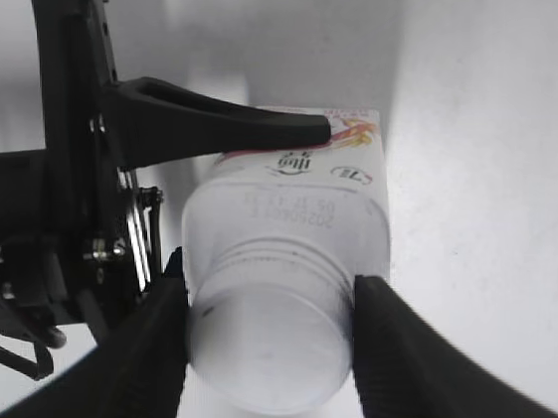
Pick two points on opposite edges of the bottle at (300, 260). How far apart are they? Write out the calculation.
Real span ≈ 5.4 cm
Opposite edges: (185, 265), (389, 257)
Span in the image = √((389 - 185)² + (265 - 257)²) = 204 px
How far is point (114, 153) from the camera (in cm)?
15.2
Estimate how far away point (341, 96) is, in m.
0.20
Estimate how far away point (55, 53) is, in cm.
15.0
